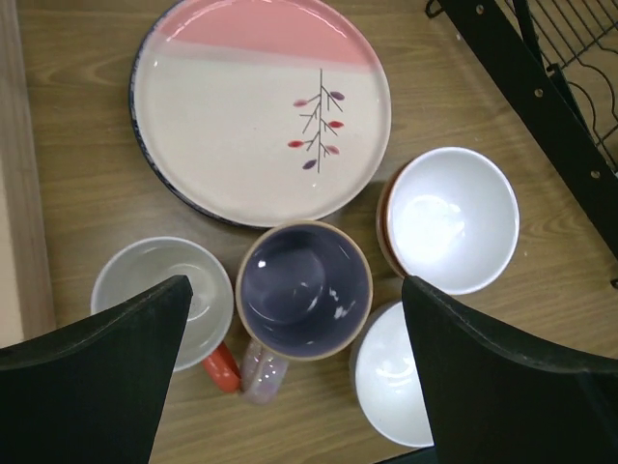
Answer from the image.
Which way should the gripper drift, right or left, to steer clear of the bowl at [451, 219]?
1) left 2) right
1) left
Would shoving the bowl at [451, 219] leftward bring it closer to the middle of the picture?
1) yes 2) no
1) yes
